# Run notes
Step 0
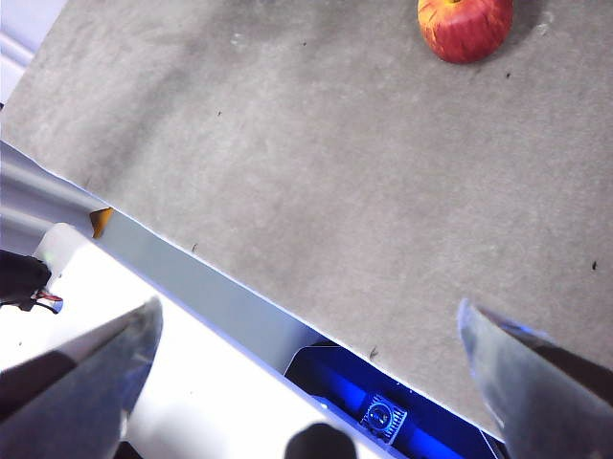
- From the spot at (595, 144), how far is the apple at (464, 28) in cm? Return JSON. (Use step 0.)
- {"estimate_cm": 12.7}
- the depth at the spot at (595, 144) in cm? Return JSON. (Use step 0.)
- {"estimate_cm": 30.7}
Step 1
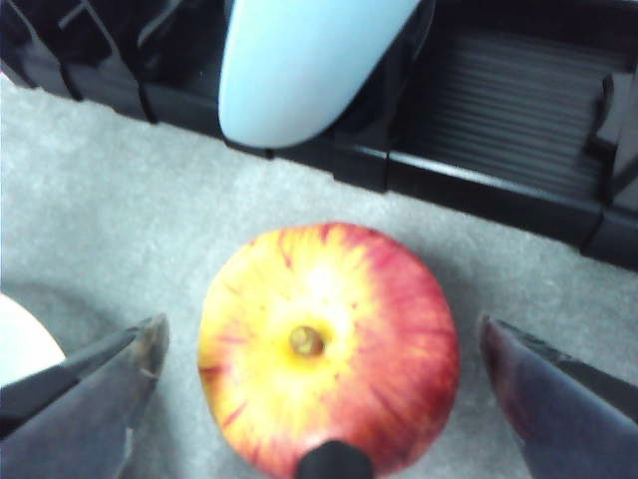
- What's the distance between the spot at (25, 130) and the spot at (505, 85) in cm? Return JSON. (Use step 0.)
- {"estimate_cm": 69.2}
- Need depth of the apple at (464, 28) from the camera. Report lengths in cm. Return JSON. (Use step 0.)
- {"estimate_cm": 32.3}
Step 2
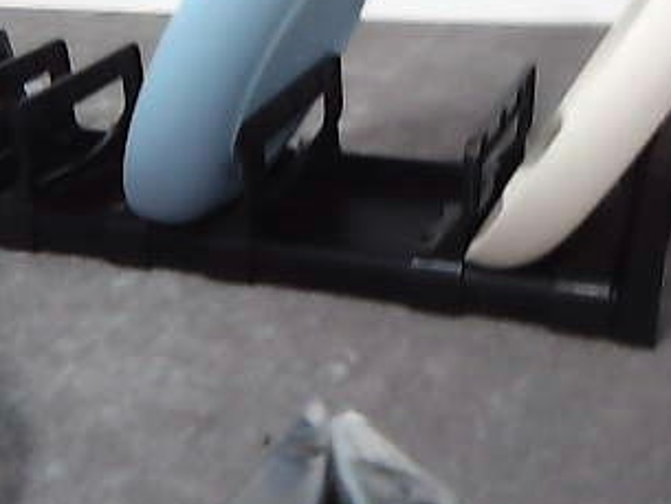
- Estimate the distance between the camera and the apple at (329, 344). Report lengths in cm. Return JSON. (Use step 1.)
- {"estimate_cm": 10.5}
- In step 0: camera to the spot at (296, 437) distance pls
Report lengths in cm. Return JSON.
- {"estimate_cm": 33.7}
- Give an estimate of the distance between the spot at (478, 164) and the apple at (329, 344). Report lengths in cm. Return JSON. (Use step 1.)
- {"estimate_cm": 11.6}
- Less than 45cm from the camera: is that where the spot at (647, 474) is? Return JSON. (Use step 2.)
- {"estimate": true}
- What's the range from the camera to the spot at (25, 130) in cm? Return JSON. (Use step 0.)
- {"estimate_cm": 68.0}
